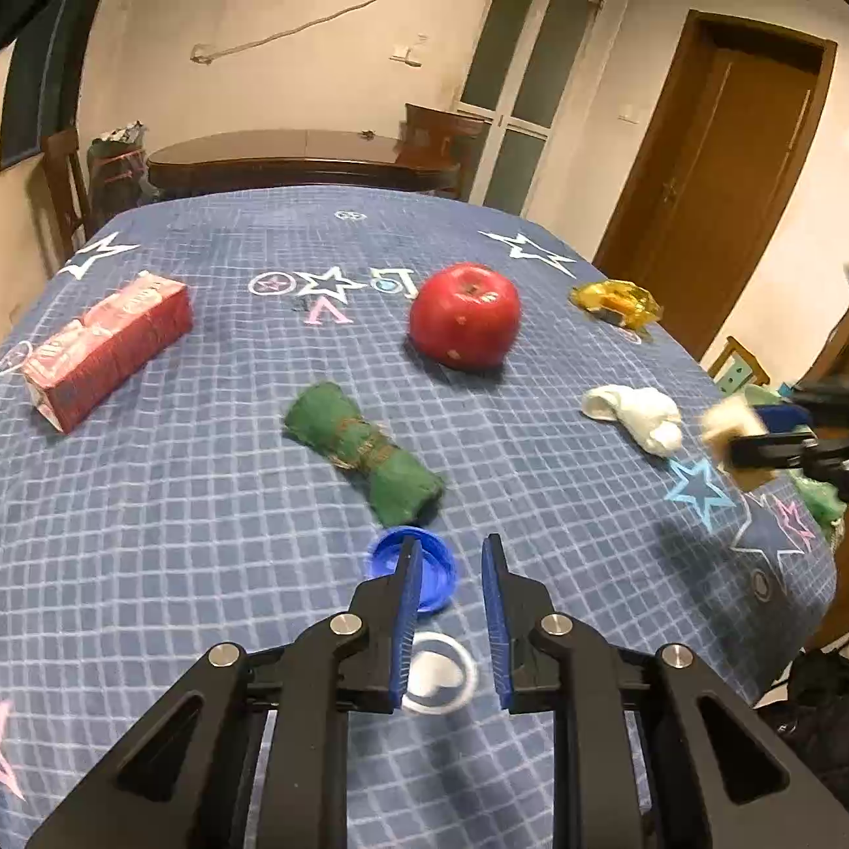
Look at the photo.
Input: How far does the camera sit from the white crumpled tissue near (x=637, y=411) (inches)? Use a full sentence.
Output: From the viewpoint of this photo, the white crumpled tissue near (x=637, y=411) is 11.2 inches away.
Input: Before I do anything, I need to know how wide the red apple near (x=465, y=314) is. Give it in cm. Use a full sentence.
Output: The width across the red apple near (x=465, y=314) works out to 7.7 centimeters.
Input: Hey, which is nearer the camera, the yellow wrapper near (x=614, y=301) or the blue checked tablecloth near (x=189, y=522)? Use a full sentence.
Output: In the depth comparison of the yellow wrapper near (x=614, y=301) and the blue checked tablecloth near (x=189, y=522), the closer one is the blue checked tablecloth.
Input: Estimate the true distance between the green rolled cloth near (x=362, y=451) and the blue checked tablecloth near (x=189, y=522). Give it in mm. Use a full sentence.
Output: The distance separating the green rolled cloth near (x=362, y=451) and the blue checked tablecloth near (x=189, y=522) is roughly 99 millimeters.
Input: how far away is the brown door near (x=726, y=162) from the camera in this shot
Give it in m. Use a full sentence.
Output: The brown door near (x=726, y=162) lies at roughly 1.223 meters from the camera.
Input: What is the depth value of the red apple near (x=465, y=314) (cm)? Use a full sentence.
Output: The red apple near (x=465, y=314) has a depth from the camera of 26.1 centimeters.
